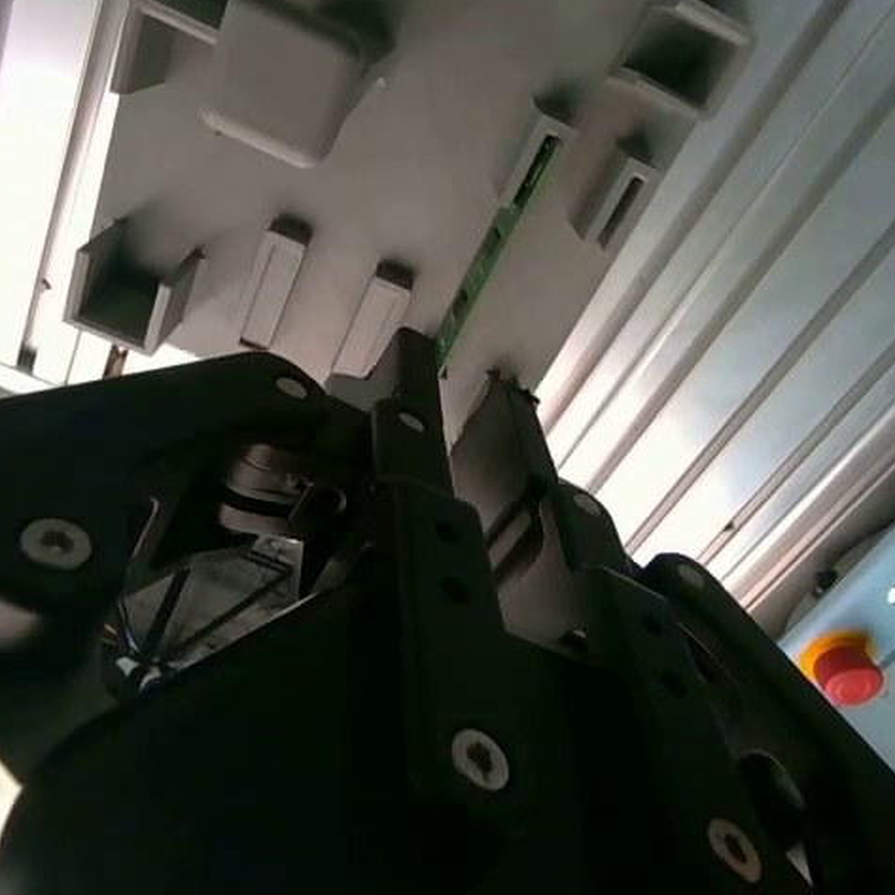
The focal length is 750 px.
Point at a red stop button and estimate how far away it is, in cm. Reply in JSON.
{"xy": [850, 678], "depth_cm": 36.0}
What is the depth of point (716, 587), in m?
0.121
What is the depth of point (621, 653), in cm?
8.8
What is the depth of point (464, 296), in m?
0.315
